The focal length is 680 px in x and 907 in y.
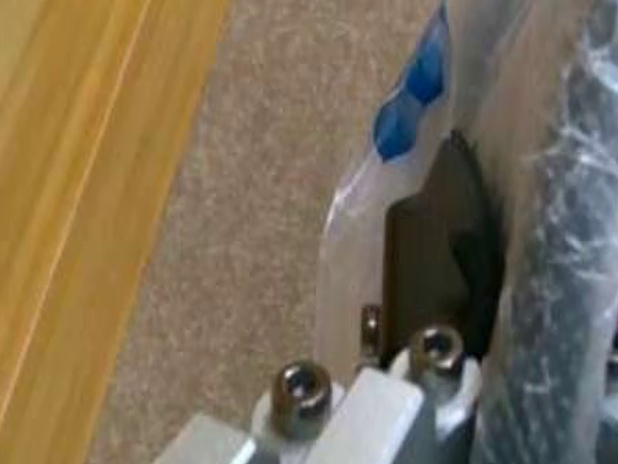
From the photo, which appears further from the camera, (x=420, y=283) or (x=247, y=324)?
(x=247, y=324)

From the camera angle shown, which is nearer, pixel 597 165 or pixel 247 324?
pixel 597 165

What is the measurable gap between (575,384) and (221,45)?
428mm

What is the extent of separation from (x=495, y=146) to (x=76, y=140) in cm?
30.2

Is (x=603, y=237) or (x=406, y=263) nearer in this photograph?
(x=603, y=237)

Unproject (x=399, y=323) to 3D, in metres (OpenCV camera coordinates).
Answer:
(0.015, 0.011, 0.112)

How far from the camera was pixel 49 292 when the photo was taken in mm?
361

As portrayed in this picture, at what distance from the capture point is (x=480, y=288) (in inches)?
4.30

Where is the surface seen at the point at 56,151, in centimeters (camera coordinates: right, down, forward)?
(-13.1, -3.2, 37.8)

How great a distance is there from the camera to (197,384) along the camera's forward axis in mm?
420

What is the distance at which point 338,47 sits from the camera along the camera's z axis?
18.62 inches

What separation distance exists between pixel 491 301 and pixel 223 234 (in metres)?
0.35

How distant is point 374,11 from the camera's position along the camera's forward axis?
47.7cm

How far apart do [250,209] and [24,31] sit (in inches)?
5.85

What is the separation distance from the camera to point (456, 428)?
0.313 feet

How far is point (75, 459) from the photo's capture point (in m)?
0.41

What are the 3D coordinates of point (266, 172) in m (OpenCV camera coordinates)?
(-0.026, -0.030, 0.453)

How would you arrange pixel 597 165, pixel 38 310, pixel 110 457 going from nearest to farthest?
pixel 597 165
pixel 38 310
pixel 110 457

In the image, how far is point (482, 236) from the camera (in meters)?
0.11

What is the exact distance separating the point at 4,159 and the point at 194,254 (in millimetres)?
115

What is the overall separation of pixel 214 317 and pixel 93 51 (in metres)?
0.14

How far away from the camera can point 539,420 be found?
88 millimetres

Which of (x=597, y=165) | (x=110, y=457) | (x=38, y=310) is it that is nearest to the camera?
(x=597, y=165)
